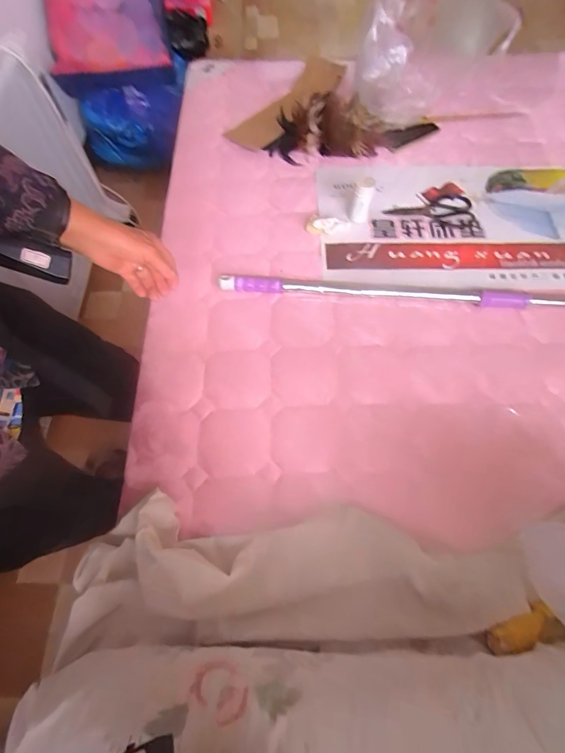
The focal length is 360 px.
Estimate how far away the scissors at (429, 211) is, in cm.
84.9
